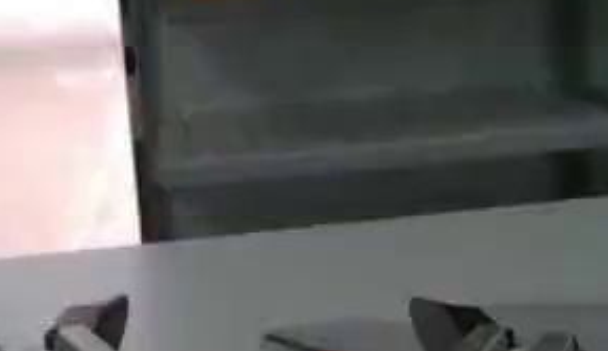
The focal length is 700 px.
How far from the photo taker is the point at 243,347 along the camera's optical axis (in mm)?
438

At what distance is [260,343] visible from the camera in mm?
443

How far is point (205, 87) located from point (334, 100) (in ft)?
0.938

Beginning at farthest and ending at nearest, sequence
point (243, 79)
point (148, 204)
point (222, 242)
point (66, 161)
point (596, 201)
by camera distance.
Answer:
point (66, 161), point (243, 79), point (148, 204), point (596, 201), point (222, 242)

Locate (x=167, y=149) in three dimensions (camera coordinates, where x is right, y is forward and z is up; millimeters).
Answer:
(-249, 1246, 48)

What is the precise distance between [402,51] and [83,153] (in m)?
0.792

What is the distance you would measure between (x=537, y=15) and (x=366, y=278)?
1231mm

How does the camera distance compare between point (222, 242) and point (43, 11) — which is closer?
point (222, 242)

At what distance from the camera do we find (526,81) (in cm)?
162.4

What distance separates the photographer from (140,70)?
3.256ft

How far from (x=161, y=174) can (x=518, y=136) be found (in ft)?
1.999

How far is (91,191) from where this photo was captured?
1688mm

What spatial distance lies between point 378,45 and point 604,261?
1049mm

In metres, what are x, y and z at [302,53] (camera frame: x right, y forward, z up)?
(-0.005, 1.506, 0.263)

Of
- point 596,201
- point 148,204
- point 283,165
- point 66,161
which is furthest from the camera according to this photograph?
point 66,161

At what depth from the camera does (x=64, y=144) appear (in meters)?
1.652

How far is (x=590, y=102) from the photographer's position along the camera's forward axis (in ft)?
4.795

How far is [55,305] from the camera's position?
0.500m

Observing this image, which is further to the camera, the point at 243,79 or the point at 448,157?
the point at 243,79

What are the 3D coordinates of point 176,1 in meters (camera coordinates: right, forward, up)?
(-0.269, 1.425, 0.365)

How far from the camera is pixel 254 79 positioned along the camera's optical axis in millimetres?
1499

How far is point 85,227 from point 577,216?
4.329ft
